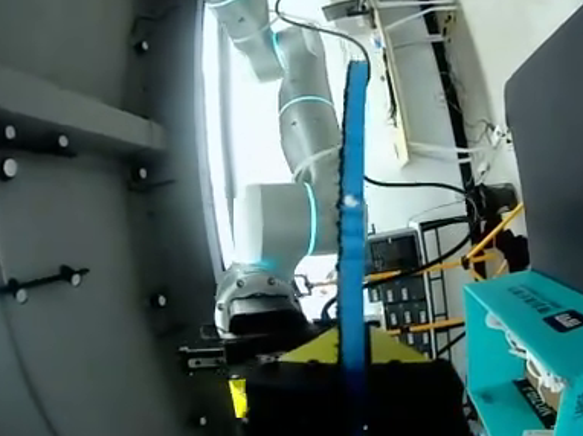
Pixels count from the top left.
real distance the surface at [559, 83] to the surface at [408, 241] ... 242cm
the surface at [559, 83] observed depth ... 32cm
depth reading for the surface at [496, 366] ... 55cm
nearer item, the surface at [408, 241] vs the surface at [222, 406] ... the surface at [408, 241]
